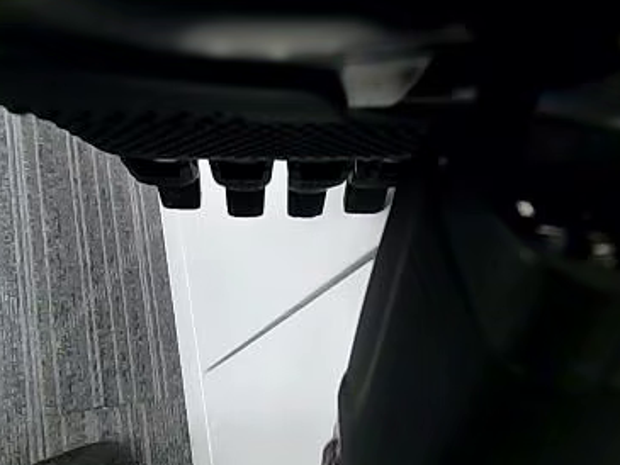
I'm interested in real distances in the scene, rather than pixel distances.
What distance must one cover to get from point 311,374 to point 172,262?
0.356 metres

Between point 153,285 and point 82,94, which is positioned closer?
point 82,94

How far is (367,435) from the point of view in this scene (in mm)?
60

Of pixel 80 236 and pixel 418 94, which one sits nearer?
pixel 418 94

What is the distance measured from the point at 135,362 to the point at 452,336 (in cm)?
55.8

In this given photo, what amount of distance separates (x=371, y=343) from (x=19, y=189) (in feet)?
2.014

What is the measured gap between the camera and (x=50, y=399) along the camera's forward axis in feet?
1.640

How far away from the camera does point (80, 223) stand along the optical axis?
58.1cm

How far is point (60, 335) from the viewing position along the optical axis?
1.727 feet

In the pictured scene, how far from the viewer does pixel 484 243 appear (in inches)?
1.86

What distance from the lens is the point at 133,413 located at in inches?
20.76

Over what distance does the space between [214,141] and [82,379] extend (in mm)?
533

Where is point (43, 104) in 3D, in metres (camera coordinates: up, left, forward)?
(0.015, 0.032, 0.061)

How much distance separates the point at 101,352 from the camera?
0.537 meters

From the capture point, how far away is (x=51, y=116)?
0.065 meters

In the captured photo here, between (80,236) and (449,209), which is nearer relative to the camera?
(449,209)

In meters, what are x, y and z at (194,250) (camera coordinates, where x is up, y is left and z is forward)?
(-0.017, 0.115, 0.497)

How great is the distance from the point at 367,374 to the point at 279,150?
0.109ft

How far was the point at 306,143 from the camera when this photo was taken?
0.069 metres

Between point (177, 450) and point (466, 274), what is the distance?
562mm

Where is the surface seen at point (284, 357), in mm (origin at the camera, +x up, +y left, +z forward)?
(-77, 16, 308)
